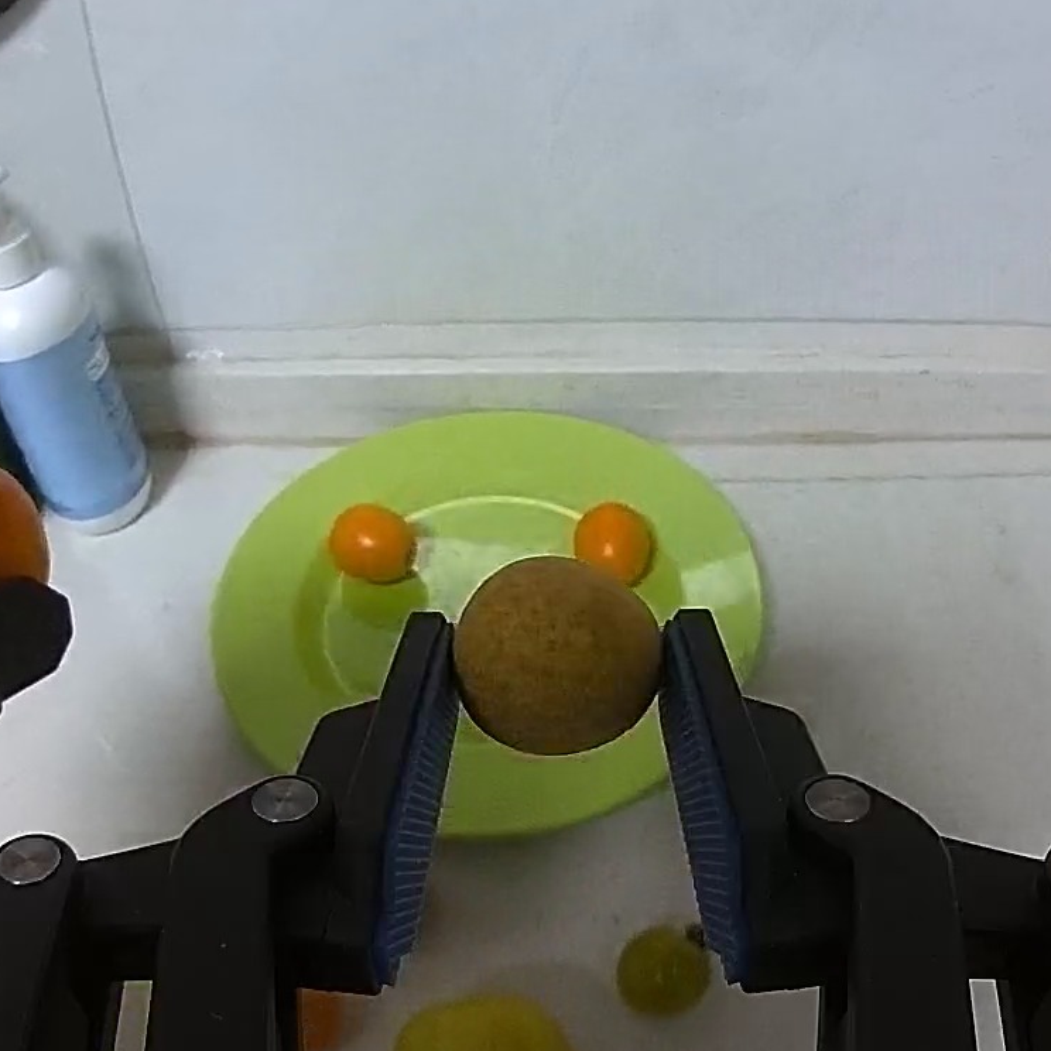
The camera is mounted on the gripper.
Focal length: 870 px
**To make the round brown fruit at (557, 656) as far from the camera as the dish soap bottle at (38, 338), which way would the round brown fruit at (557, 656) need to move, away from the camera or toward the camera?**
Away from the camera.

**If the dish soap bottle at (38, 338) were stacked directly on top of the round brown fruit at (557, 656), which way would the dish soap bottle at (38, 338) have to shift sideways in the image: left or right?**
Right.

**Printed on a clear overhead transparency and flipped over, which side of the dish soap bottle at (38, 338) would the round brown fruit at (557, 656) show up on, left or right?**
Left.

